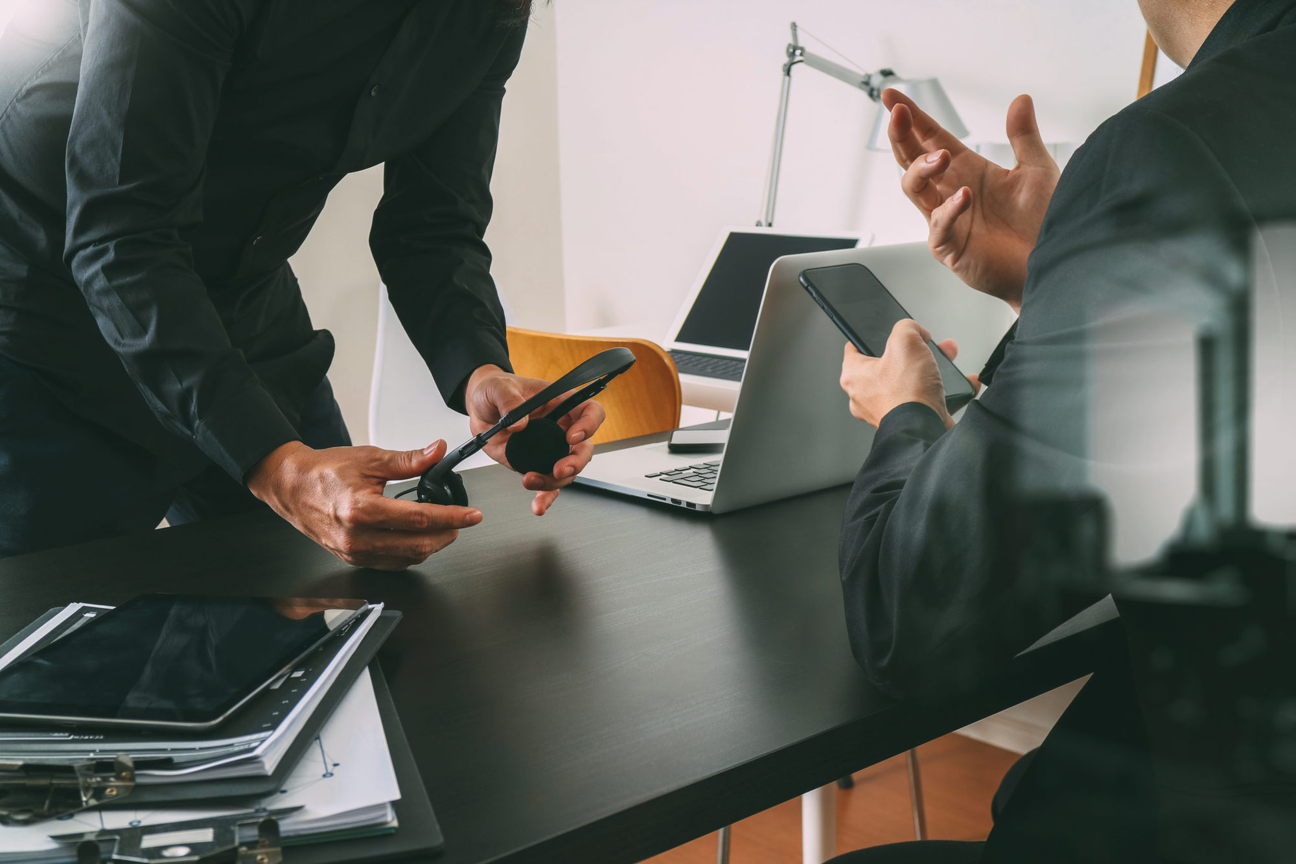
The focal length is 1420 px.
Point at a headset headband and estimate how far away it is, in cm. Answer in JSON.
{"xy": [566, 382], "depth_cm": 101.5}
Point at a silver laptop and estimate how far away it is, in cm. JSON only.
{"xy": [801, 391], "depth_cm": 114.4}
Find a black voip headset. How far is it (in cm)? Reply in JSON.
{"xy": [529, 439], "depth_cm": 111.2}
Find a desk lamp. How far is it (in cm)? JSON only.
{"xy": [875, 90], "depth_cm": 234.4}
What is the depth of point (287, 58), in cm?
115.6
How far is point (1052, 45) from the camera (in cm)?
219.3
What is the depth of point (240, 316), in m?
1.33
